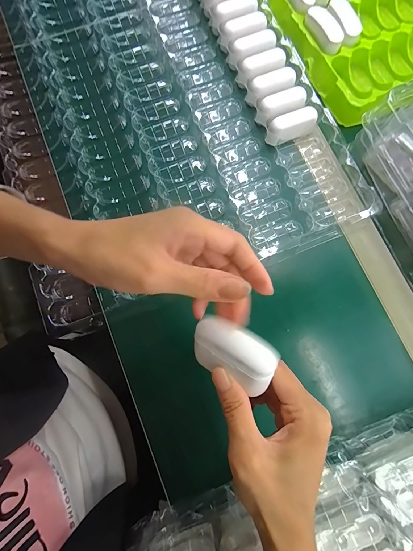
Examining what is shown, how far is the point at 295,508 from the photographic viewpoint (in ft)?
0.558

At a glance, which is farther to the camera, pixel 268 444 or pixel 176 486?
pixel 176 486

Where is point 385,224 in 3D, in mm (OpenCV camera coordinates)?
(228, -65, 348)

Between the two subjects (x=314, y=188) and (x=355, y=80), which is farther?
(x=355, y=80)

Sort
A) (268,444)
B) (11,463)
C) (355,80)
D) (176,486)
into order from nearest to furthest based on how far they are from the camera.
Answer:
1. (268,444)
2. (11,463)
3. (176,486)
4. (355,80)

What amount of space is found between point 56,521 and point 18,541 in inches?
1.29

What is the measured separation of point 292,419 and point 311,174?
0.929 feet

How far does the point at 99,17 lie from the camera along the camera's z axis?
1.244 ft

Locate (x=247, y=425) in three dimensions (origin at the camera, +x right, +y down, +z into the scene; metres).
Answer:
(0.027, 0.098, 0.180)

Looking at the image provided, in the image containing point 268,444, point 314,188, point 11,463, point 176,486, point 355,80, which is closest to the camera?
point 268,444

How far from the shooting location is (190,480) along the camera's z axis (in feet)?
0.922

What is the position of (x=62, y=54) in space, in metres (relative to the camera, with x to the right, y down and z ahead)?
(-0.192, -0.296, 0.367)

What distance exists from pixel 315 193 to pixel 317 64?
7.01 inches

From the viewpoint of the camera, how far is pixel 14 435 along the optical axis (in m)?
0.227

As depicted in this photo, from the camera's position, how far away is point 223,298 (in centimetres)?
17.5

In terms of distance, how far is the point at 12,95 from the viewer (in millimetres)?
355

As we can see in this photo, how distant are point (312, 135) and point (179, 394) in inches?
14.47

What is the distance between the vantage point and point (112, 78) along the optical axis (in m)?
0.354

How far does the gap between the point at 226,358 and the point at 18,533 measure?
20.2 cm

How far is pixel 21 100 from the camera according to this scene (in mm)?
358

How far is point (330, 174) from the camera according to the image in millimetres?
344

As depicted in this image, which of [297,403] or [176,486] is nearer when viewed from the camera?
[297,403]

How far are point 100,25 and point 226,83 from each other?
0.192m
